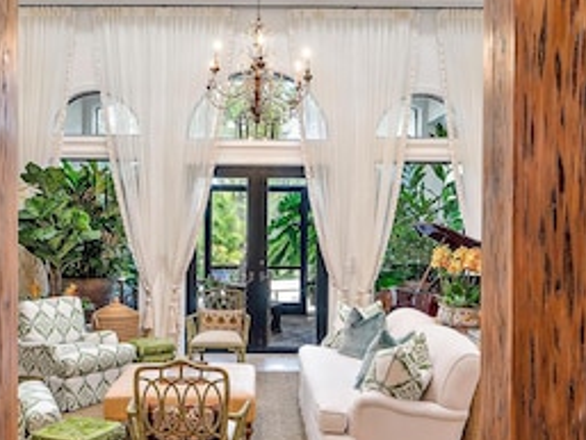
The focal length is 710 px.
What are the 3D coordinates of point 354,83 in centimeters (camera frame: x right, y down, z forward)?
(64, -144, 751)

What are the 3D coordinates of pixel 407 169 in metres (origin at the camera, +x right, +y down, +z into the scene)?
(1.26, -0.56, 7.98)

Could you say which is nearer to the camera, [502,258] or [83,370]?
[502,258]

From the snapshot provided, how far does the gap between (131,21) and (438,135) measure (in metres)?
3.58

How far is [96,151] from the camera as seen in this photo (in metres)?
7.72

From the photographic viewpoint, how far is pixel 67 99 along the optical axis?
7.55 meters

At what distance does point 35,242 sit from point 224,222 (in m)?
2.06

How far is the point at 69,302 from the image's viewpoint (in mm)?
6372

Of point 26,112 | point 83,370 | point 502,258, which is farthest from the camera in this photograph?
point 26,112

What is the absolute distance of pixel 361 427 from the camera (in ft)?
14.3

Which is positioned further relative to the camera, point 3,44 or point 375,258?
point 375,258

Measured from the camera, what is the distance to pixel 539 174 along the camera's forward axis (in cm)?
169

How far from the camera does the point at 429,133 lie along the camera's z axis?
808 centimetres

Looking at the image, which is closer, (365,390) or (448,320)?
(365,390)

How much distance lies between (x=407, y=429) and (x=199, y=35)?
4780mm

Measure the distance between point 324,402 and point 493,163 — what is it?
304 cm

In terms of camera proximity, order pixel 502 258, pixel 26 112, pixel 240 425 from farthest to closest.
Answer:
pixel 26 112
pixel 240 425
pixel 502 258

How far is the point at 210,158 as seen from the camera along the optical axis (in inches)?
296

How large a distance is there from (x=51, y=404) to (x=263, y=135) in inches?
156

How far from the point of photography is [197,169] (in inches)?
296

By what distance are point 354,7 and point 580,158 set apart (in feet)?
20.3

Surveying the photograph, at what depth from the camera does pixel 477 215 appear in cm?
747

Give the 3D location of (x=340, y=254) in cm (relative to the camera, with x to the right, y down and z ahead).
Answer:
(50, 37, 753)
